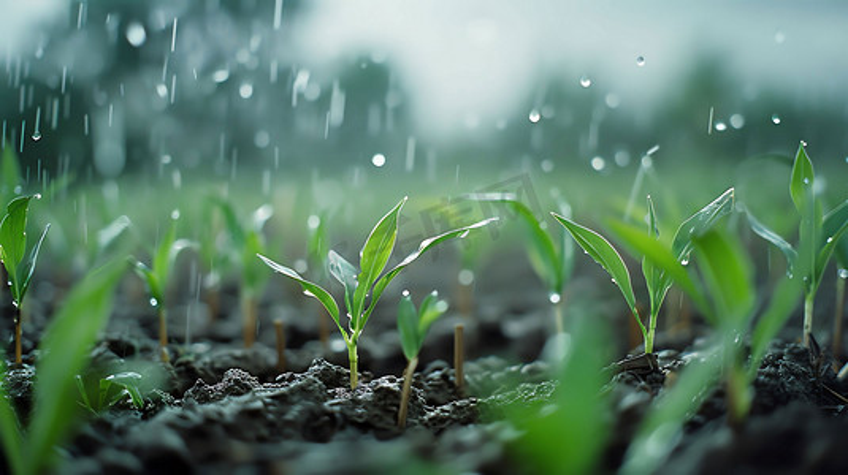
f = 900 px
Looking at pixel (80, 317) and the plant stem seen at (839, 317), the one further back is the plant stem seen at (839, 317).
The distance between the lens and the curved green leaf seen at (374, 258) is 34.5 centimeters.
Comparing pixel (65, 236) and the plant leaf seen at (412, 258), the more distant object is pixel (65, 236).
